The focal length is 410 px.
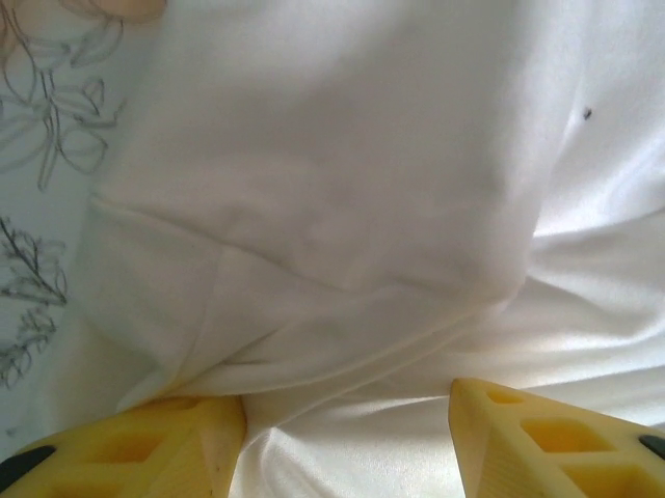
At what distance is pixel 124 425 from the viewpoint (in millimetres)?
71

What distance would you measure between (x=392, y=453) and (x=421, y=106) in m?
0.09

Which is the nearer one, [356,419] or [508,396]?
[508,396]

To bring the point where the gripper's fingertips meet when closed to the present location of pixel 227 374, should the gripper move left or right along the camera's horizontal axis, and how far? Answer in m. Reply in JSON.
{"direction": "left", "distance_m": 0.026}

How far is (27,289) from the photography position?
0.278 feet

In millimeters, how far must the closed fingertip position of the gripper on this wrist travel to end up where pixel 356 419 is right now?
12

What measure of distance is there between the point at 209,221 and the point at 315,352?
38mm

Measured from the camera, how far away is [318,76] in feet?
0.30

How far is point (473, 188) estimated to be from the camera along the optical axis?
0.320 feet

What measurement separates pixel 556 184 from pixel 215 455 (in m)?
0.10

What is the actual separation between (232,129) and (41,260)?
1.95 inches

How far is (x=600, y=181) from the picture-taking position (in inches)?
4.16

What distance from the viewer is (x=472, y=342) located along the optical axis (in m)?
0.10

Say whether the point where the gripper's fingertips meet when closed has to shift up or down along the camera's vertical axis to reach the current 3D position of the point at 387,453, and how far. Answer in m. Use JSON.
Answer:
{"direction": "down", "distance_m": 0.018}

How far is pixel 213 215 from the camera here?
3.50 inches

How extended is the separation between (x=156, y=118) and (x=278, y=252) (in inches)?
1.54

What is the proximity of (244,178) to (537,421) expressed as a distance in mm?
75

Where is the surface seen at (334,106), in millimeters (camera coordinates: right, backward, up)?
(0, -94, 33)

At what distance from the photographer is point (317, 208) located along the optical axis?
0.09 metres

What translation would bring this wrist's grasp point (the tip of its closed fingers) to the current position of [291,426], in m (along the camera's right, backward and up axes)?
(-0.013, -0.005, -0.009)

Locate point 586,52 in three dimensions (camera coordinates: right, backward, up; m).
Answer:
(0.065, -0.104, 0.051)

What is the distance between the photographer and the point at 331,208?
0.309ft

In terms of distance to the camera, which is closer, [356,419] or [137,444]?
[137,444]

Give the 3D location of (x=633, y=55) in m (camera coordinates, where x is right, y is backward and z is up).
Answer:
(0.079, -0.107, 0.052)

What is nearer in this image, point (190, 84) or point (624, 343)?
point (190, 84)
